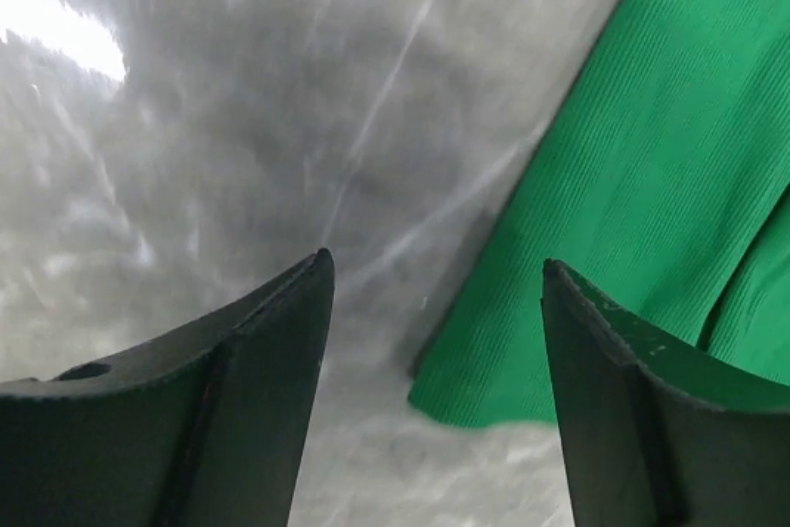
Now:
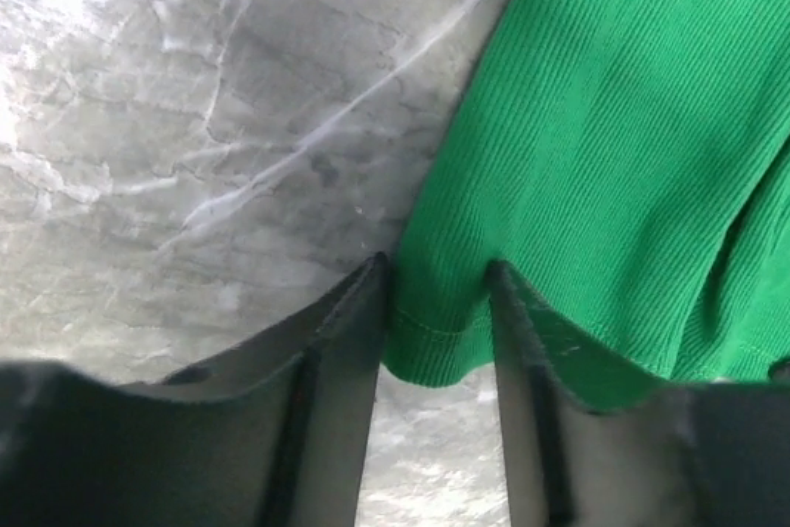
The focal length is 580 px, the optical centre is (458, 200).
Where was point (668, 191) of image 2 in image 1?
[660, 283]
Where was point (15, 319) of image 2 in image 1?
hidden
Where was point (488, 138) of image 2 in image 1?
[524, 245]
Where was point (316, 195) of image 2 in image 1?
[395, 288]
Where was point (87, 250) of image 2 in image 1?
hidden
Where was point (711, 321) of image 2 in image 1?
hidden
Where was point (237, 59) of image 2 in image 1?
[351, 192]
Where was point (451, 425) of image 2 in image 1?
[481, 483]
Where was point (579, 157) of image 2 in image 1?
[591, 258]
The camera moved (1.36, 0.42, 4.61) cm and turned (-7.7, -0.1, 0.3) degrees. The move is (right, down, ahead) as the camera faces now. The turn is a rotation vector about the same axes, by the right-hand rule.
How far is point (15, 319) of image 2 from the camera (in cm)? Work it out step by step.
Match in image 1: hidden, so can't triangulate
Estimated depth: about 12.5 cm
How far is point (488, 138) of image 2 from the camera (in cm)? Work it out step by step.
Match in image 1: (524, 245)
Lens distortion: small
Without the rotation = (524, 245) rotated by (7.7, 0.1, -0.3) degrees = (525, 167)
Parallax in x = 525 - 488 = 37 px
Pixels from centre = 525 - 458 = 67 px
Depth = (focal length * move right - pixels from centre * move ahead) / parallax = (580 * 1.36 - 67 * 4.61) / 37 = (788.8 - 308.87) / 37 = 479.93 / 37 = 13.0 cm
